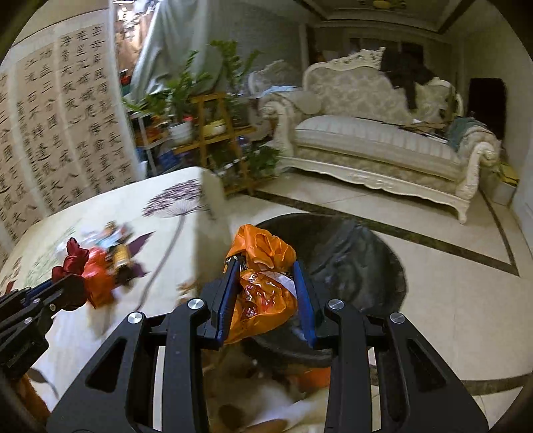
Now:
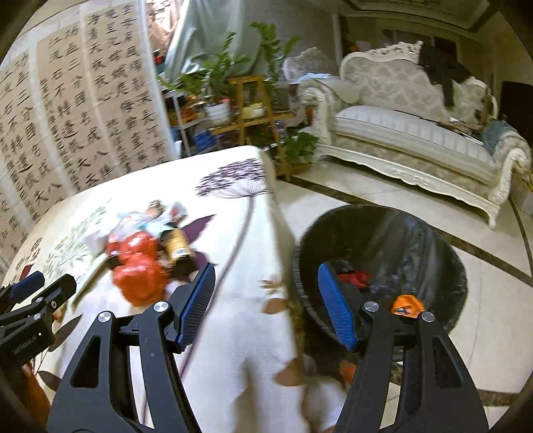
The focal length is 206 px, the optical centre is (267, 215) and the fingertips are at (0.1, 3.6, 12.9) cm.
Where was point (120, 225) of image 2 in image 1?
[81, 243]
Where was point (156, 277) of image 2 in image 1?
[102, 282]
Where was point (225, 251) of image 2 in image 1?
[155, 261]
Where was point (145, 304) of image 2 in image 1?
[99, 304]
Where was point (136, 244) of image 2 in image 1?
[90, 257]
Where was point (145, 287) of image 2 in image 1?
[94, 290]
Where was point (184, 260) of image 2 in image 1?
[124, 269]
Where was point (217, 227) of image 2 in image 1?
[153, 242]
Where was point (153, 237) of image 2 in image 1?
[103, 251]
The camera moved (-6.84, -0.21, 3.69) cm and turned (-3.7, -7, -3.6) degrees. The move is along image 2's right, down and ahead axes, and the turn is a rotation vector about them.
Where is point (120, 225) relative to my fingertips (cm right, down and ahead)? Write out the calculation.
Match in image 1: (81, 243)
Lens distortion: too large to triangulate
Depth by eye: about 21.0 cm
Right of the camera: about -18.5 cm
Down from the camera: about 1.3 cm
Offset = (right, down, depth) - fingertips = (-18.5, 1.3, 21.0) - (0.1, 3.6, 12.9) = (-18.6, -2.3, 8.1) cm
Between the fingers? no
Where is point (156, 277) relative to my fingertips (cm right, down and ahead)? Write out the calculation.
Match in image 1: (102, 282)
Lens distortion: too large to triangulate
Depth by eye: about 15.0 cm
Right of the camera: about -9.4 cm
Down from the camera: about 5.3 cm
Offset = (right, down, depth) - fingertips = (-9.4, 5.3, 15.0) - (0.1, 3.6, 12.9) = (-9.5, 1.7, 2.1) cm
Between the fingers? no
